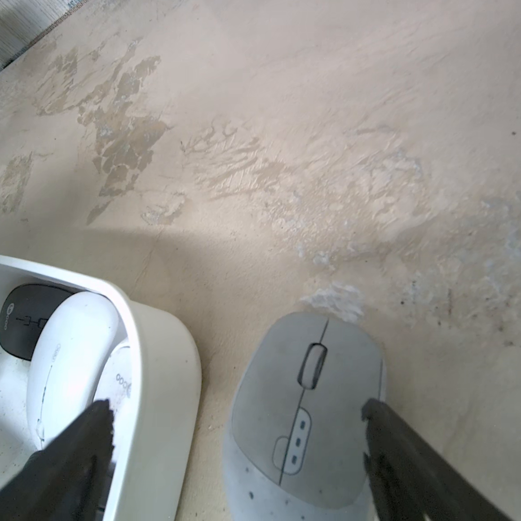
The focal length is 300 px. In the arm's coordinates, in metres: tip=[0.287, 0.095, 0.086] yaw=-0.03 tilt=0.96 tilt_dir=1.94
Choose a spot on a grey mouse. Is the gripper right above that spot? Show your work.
Grey mouse: pixel (306, 402)
Where the gripper would land: (282, 412)
Gap right in the image: about 0.010 m
Gap up in the image: about 0.004 m
Image right, in the arm's axes = (cos(yaw), sin(yaw)) = (cos(-0.03), sin(-0.03)) = (1.000, -0.030)
Image up, in the arm's axes = (-sin(yaw), cos(yaw)) = (0.030, 1.000)
Move = gap right * image right + gap up * image up = 0.010 * (1.000, -0.030) + 0.004 * (0.030, 1.000) = (0.010, 0.004) m
Target = tip + move = (0.287, 0.095) + (0.010, 0.004) = (0.297, 0.099) m
Length of the move = sqrt(0.010^2 + 0.004^2) = 0.011 m
Lined up (within 0.02 m)? 0.011 < 0.02, so yes
